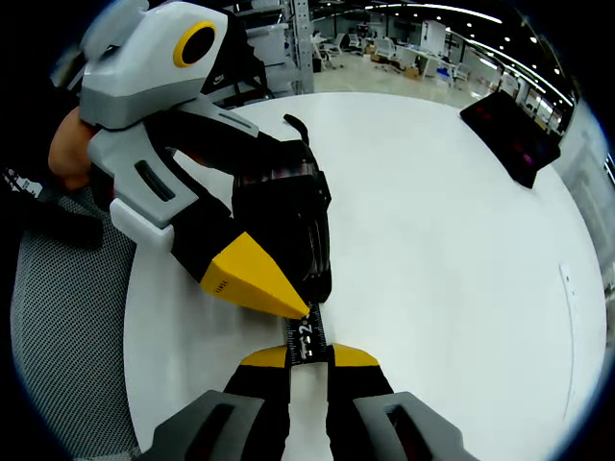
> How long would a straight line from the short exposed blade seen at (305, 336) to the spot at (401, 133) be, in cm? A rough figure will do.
Straight line: 28 centimeters.
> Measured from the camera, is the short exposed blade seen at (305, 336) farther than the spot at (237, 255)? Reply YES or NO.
YES
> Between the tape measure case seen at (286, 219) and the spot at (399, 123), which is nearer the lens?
Going with the tape measure case seen at (286, 219).
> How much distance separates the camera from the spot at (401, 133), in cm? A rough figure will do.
I'd say 24 centimeters.
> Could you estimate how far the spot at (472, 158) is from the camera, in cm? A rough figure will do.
About 22 centimeters from the camera.
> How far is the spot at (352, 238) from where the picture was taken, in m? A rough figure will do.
Around 0.16 meters.
